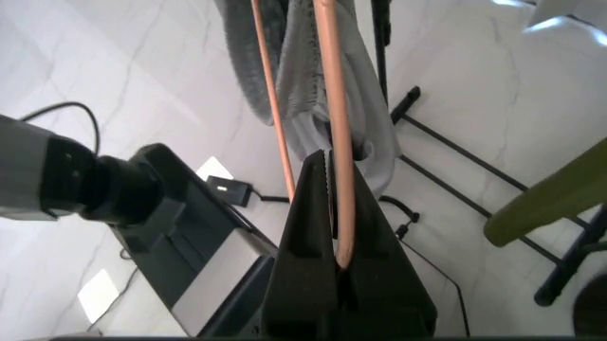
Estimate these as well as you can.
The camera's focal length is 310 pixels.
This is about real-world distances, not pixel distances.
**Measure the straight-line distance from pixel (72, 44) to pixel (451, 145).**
91.6in

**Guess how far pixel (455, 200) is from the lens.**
42.2in

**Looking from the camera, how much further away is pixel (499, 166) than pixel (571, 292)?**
6.6in

